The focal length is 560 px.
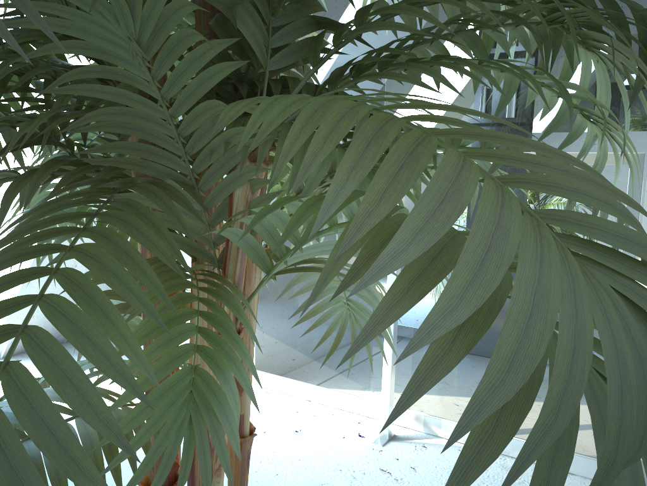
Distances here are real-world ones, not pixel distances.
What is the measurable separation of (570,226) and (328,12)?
5.88 feet

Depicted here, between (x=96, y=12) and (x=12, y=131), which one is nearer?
(x=96, y=12)

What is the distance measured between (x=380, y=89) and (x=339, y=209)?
5.09 ft

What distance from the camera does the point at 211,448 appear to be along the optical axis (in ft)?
1.85

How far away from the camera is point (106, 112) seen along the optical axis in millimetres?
433

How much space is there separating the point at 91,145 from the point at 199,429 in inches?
18.2

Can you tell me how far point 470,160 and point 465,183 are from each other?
1.0 inches

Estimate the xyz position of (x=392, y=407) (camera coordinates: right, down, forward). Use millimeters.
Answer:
(209, 495, 1692)

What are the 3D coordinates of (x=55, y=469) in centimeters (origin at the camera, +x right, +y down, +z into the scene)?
(-21, 18, 45)

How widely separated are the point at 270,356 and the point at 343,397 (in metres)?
0.32

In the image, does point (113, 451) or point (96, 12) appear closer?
point (96, 12)

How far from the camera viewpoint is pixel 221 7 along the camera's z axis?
0.46m

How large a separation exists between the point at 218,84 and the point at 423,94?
1245 mm

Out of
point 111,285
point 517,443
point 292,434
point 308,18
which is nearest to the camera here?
point 111,285

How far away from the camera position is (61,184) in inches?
19.5

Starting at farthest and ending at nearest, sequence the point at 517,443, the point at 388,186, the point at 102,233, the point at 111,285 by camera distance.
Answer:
the point at 517,443, the point at 102,233, the point at 111,285, the point at 388,186

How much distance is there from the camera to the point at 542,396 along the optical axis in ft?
5.13

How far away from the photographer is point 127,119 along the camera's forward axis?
446 millimetres

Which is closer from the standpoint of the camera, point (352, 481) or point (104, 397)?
point (104, 397)

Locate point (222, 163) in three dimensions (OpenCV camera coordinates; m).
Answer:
(-0.09, -0.07, 0.48)

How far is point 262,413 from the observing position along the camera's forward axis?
185 cm

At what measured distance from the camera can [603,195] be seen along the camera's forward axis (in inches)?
8.7

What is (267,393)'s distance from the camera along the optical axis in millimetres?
2029
